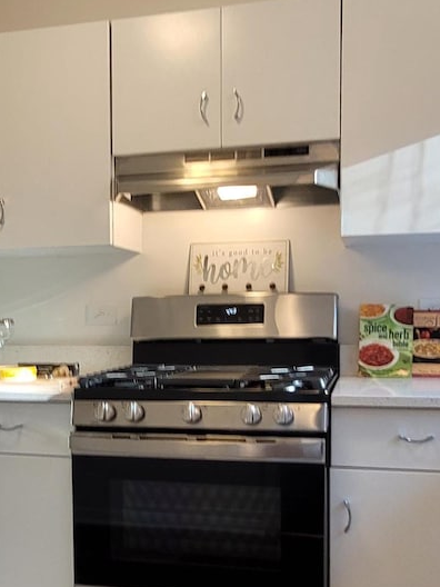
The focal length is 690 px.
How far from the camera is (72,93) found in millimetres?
2357

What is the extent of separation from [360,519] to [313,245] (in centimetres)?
102

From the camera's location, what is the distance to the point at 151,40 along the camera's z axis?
2310 millimetres

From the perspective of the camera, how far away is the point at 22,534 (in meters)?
2.05

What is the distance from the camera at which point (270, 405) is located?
184 cm

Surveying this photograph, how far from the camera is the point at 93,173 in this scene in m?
2.33

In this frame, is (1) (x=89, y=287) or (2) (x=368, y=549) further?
(1) (x=89, y=287)

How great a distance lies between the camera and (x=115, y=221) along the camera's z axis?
2.35 m

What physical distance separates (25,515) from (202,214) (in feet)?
4.05

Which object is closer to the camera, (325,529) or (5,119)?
(325,529)

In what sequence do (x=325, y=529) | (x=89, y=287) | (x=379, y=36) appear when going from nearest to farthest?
(x=325, y=529)
(x=379, y=36)
(x=89, y=287)

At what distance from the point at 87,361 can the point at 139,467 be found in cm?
80

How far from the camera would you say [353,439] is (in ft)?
6.17

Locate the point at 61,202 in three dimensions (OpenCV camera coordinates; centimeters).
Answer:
(-54, -31, 235)

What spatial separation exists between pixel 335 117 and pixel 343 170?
0.17 meters

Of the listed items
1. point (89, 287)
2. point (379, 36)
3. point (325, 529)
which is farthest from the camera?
point (89, 287)

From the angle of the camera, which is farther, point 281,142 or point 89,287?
point 89,287

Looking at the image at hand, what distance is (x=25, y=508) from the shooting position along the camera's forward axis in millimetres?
2053

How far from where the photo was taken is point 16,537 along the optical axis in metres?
2.06

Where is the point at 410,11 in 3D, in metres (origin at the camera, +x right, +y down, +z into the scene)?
(0.56, -0.83, 2.16)

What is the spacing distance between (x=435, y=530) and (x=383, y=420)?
1.04 feet

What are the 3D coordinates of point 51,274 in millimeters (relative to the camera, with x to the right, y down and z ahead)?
(-668, -77, 2714)

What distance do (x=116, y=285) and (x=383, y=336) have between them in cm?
101
